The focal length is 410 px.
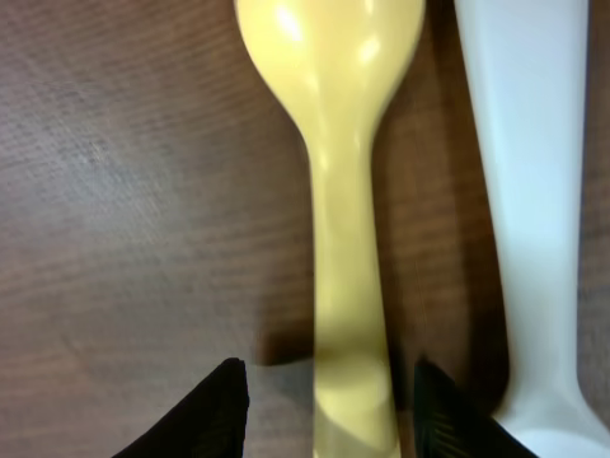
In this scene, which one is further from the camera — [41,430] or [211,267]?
[41,430]

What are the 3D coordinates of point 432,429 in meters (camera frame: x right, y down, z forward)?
(0.024, 0.037, 0.075)

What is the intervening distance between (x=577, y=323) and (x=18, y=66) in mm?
138

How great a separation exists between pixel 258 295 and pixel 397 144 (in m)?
0.047

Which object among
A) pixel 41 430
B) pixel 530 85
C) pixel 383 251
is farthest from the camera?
pixel 41 430

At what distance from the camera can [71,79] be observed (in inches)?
3.78

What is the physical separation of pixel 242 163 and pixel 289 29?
3.0 cm

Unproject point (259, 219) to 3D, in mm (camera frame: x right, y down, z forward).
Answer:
(-10, -2, 94)

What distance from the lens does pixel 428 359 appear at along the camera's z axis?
94mm

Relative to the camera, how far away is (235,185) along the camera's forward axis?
0.094 meters

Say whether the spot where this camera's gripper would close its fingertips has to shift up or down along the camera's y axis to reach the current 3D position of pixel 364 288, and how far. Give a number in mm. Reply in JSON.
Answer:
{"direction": "up", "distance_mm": 22}

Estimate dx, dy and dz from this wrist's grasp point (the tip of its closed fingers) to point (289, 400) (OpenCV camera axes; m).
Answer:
(-0.009, 0.009, 0.010)

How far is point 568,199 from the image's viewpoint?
0.237 feet

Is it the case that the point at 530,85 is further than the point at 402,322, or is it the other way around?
the point at 402,322

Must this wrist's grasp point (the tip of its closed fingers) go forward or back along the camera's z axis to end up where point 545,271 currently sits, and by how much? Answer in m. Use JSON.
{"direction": "back", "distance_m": 0.019}

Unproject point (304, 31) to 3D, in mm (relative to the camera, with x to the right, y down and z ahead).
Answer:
(0, -35, 74)

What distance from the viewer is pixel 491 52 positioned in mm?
70

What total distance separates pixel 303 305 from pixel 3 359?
0.091 meters

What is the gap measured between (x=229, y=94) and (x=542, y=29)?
6.1cm

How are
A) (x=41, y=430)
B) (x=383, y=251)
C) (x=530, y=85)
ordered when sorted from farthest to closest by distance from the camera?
(x=41, y=430)
(x=383, y=251)
(x=530, y=85)

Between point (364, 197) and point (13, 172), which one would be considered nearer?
point (364, 197)

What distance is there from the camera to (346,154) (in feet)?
0.264

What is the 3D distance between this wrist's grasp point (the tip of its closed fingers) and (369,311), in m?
0.020

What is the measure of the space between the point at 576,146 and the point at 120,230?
10.0 centimetres

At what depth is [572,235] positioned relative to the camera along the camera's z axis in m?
0.074

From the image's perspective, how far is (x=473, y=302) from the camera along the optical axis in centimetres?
8.8

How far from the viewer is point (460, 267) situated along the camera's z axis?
0.087m
